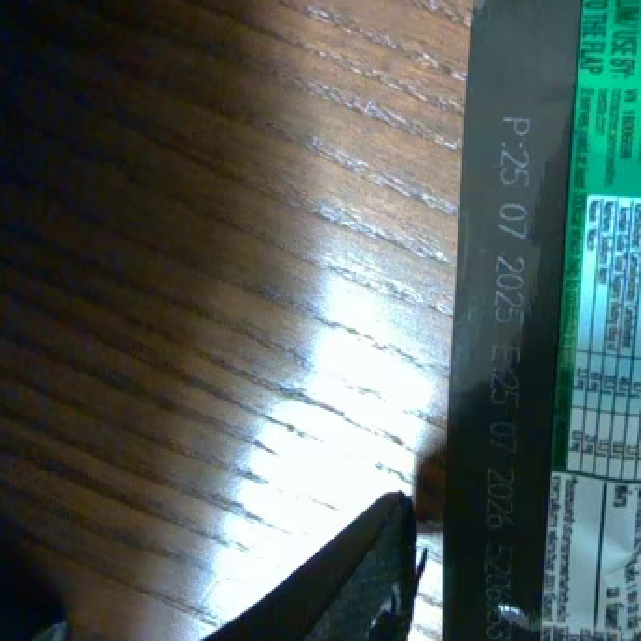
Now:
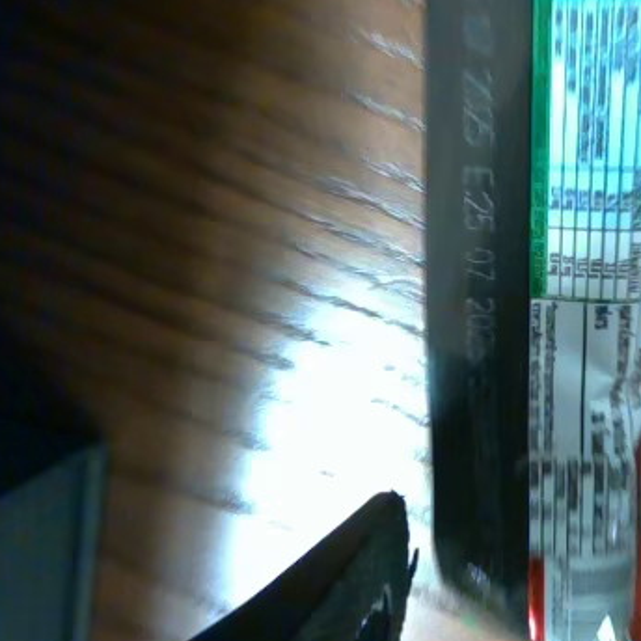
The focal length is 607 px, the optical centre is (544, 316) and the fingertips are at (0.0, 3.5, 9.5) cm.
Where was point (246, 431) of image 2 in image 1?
[210, 608]
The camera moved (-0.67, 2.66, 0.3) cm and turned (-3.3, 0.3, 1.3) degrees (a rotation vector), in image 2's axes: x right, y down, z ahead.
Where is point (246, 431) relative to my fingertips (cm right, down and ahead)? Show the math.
In image 1: (210, 608)
Lens distortion: small
Corrected for the turn = (210, 608) rotated by (3.3, -0.3, -1.3) degrees = (221, 574)
Parallax in y = 574 - 431 = 143 px
Pixels from centre = 574 - 316 = 258 px
Depth = (focal length * move down - pixels from centre * move ahead) / parallax = (607 * 2.66 - 258 * 0.3) / 143 = (1614.62 - 77.4) / 143 = 1537.22 / 143 = 10.7 cm
Right of the camera = (x - centre x) * depth / focal length = (246 - 544) * 10.7 / 607 = -5.3 cm
Down from the camera = (y - centre y) * depth / focal length = (431 - 316) * 10.7 / 607 = 2.0 cm
From the fingertips = (right, down, depth) - fingertips = (-5.3, 2.0, 10.7) - (0.0, 3.5, 9.5) = (-5.3, -1.5, 1.2) cm
Between the fingers? no
